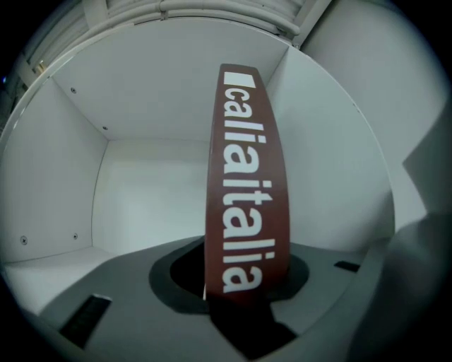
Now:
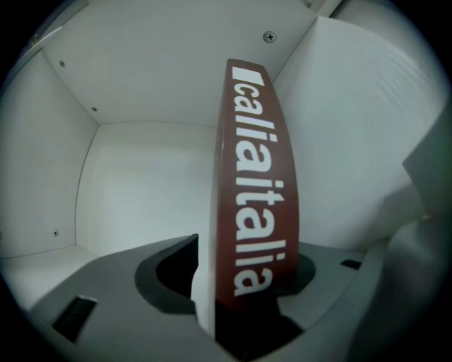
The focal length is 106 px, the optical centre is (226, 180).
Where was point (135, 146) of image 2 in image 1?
[151, 161]
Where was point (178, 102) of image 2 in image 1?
[184, 125]
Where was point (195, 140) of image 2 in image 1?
[200, 154]
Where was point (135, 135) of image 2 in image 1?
[150, 152]
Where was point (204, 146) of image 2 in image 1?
[208, 158]
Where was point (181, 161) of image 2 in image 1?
[191, 172]
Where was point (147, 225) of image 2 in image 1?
[166, 224]
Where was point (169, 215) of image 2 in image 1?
[184, 216]
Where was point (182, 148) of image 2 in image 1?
[190, 162]
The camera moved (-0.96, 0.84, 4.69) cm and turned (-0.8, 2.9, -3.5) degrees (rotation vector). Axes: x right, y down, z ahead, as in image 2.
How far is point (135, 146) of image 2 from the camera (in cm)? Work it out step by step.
Match in image 1: (151, 161)
Lens distortion: too large to triangulate
Depth by eye ≈ 16.3 cm
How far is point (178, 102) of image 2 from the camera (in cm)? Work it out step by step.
Match in image 1: (184, 125)
Lens distortion: too large to triangulate
Depth by eye ≈ 15.1 cm
